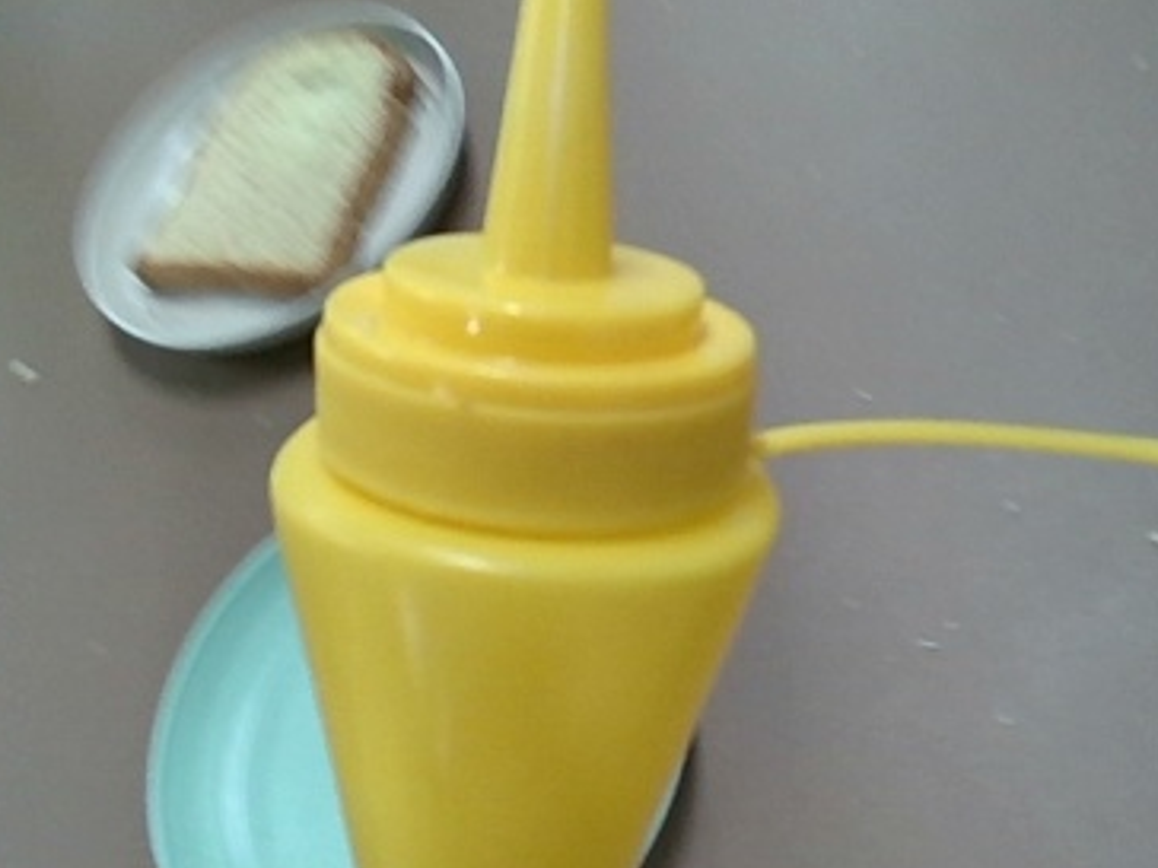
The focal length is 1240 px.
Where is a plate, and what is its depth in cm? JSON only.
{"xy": [132, 186], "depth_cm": 61.0}
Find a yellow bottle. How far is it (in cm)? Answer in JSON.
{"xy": [526, 510], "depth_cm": 10.0}
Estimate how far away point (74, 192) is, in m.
0.656
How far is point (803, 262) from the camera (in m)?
0.475
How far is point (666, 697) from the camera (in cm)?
10.8
